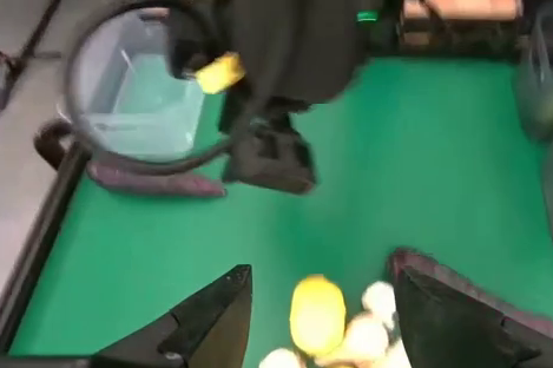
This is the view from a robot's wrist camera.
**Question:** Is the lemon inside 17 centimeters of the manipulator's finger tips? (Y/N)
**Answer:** N

